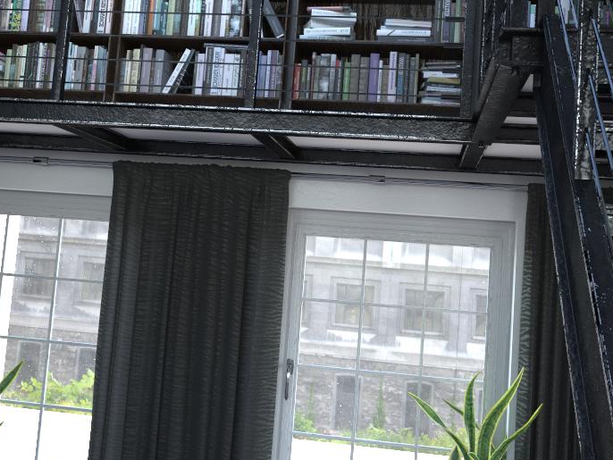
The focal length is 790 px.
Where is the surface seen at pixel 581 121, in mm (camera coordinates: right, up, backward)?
(466, 184, -1343)

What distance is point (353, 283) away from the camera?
4136 millimetres

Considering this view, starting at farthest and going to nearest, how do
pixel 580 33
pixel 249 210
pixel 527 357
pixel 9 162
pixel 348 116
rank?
pixel 9 162 → pixel 249 210 → pixel 527 357 → pixel 348 116 → pixel 580 33

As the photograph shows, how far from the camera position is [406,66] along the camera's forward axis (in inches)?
147

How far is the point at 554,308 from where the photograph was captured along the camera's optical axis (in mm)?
3739

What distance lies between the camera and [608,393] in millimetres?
1016

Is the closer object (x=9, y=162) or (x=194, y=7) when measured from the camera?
(x=194, y=7)

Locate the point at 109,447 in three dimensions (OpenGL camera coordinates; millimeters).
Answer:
(-980, -1081, -3992)

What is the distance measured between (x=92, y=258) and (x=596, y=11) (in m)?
3.47

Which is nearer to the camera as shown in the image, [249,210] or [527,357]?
[527,357]

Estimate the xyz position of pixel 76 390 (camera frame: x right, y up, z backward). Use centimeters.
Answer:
(-124, -87, -432)

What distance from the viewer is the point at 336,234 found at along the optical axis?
4.13m

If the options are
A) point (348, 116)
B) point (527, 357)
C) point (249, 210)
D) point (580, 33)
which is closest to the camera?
point (580, 33)

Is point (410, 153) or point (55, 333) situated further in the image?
point (55, 333)

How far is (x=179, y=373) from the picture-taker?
3962mm

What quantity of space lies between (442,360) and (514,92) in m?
2.17

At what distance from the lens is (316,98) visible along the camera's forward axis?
3795 mm

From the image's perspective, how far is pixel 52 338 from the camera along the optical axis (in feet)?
14.3

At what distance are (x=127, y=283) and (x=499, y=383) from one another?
76.0 inches

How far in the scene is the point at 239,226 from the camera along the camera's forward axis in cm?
396

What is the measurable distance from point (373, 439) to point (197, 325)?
3.47 ft

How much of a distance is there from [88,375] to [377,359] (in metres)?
1.56

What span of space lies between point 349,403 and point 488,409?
69cm
